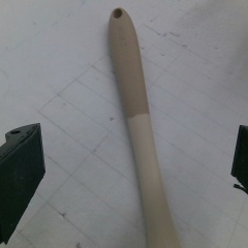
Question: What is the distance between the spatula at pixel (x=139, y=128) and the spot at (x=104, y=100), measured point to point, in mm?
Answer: 34 mm

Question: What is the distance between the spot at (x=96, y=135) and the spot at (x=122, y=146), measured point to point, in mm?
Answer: 19 mm

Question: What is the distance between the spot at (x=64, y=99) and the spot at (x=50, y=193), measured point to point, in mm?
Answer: 67 mm

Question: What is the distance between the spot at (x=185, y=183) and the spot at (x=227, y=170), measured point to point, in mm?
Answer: 33 mm

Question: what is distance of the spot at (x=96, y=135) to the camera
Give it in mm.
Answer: 151 mm

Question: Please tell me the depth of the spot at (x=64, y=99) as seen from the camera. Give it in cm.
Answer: 16.2 cm

